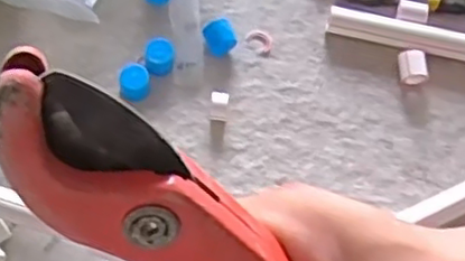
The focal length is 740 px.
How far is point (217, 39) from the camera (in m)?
0.57
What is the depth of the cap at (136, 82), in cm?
57.1
